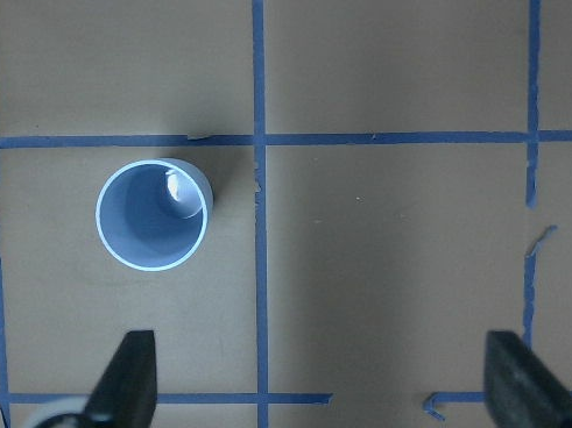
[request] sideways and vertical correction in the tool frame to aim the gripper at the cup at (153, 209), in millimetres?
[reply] 121mm left; 30mm down
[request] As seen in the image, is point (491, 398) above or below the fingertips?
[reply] Below
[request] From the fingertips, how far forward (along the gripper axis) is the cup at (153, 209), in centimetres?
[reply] Approx. 31.0cm
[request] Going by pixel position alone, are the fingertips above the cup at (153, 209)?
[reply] No
